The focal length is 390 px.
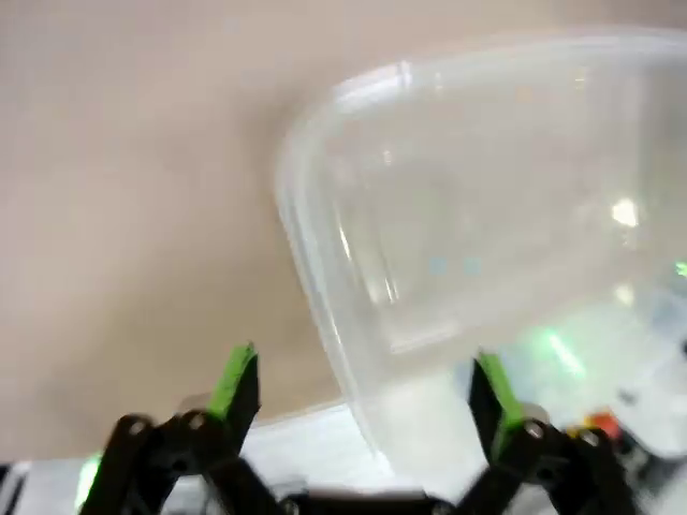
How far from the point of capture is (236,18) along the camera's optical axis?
17.8 centimetres

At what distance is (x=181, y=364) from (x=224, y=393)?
0.561ft

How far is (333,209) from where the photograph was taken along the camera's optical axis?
234 mm

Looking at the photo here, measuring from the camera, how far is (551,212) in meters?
0.27

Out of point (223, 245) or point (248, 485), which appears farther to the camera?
point (223, 245)

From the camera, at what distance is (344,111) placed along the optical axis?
212 mm

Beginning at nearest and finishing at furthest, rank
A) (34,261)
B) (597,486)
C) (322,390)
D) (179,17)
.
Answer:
(597,486)
(179,17)
(34,261)
(322,390)

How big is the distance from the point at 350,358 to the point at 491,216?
144 millimetres

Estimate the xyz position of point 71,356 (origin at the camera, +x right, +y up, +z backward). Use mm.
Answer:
(-204, -70, -236)

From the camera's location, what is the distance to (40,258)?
20.5 cm

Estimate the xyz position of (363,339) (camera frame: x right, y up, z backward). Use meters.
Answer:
(0.014, -0.055, -0.276)

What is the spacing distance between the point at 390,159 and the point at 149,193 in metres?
0.14

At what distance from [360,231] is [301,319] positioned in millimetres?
72

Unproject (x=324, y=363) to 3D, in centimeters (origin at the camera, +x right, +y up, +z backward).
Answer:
(-1.4, -7.3, -27.7)

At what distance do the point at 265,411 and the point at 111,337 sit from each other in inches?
5.14

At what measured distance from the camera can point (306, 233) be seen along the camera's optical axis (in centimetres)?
23.7

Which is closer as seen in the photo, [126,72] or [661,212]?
[126,72]

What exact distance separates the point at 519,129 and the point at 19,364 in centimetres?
41.9

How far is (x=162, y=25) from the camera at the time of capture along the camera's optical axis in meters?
0.17

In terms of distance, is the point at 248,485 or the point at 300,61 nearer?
the point at 248,485

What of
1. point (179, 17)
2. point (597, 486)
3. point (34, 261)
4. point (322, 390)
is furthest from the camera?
point (322, 390)

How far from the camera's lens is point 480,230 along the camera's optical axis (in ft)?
0.85

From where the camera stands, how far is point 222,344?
0.26 metres
